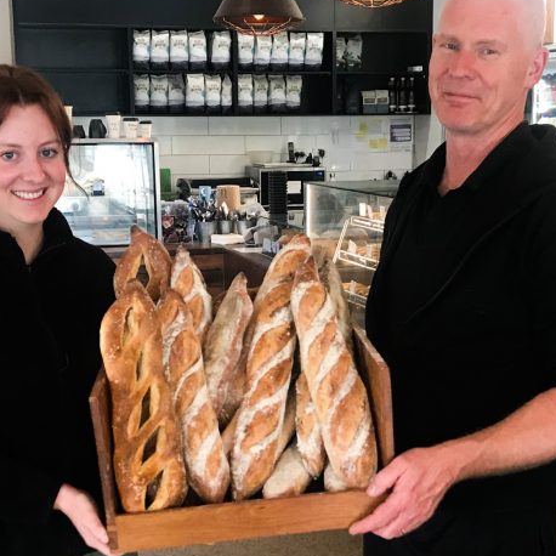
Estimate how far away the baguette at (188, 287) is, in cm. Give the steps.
Opposite edges: (181, 247), (202, 340)
Actual span ≈ 13.4 cm
Span in pixels = √((202 - 181)² + (340 - 247)²) = 95 px
Focal length ≈ 770 px
Distance from the camera = focal length · actual span / span in pixels = 770 · 13.4 / 95 = 108.6 cm
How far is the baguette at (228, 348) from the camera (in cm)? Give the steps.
Opposite edges: (241, 273), (220, 424)
Actual span ≈ 20.4 cm
Span in pixels = √((241 - 220)² + (424 - 273)²) = 152 px
Distance from the camera = focal length · actual span / span in pixels = 770 · 20.4 / 152 = 103.3 cm
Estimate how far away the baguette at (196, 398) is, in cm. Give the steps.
Opposite edges: (171, 290), (214, 502)
Actual span ≈ 26.8 cm
Span in pixels = √((214 - 171)² + (502 - 290)²) = 216 px
Distance from the camera = focal length · actual span / span in pixels = 770 · 26.8 / 216 = 95.5 cm
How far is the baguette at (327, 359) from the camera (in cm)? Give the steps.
Opposite edges: (304, 261), (361, 488)
Actual span ≈ 29.1 cm
Span in pixels = √((361 - 304)² + (488 - 261)²) = 234 px
Distance from the camera = focal length · actual span / span in pixels = 770 · 29.1 / 234 = 95.8 cm
